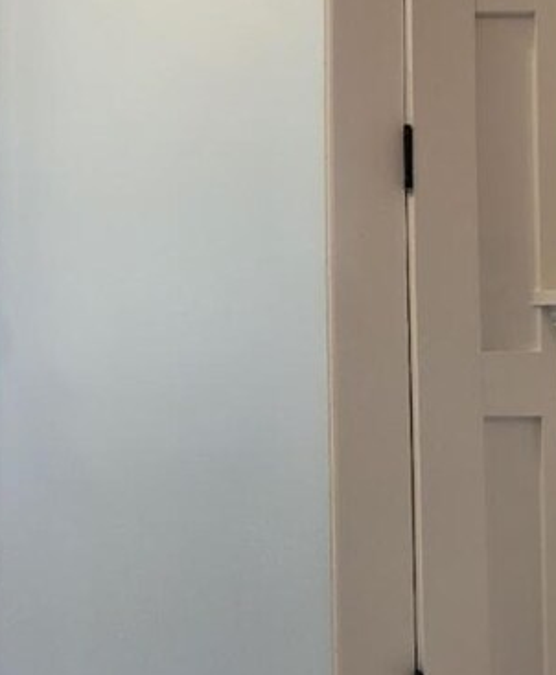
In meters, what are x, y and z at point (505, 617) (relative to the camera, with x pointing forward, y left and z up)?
(1.63, -0.32, -0.39)

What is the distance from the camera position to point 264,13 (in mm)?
1596

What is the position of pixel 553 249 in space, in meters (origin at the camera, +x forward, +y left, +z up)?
(1.60, -0.40, 0.13)

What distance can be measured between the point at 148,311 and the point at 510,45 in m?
0.67

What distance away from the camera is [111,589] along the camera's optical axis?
1.63 m

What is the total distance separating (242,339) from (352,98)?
0.39 metres

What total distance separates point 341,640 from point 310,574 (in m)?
0.10

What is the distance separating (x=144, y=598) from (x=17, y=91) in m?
0.78

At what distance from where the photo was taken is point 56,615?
163 centimetres

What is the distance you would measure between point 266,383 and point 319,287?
0.53ft

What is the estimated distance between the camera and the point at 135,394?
1620 mm

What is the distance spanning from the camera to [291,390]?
163 centimetres

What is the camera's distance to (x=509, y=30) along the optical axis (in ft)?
5.21

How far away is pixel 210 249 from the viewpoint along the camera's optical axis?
5.30 ft

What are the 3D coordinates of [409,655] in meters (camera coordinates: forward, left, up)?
(1.63, -0.18, -0.45)

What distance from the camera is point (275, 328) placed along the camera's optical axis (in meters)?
1.62

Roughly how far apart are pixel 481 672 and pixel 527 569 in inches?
6.2

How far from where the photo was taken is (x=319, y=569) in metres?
1.65
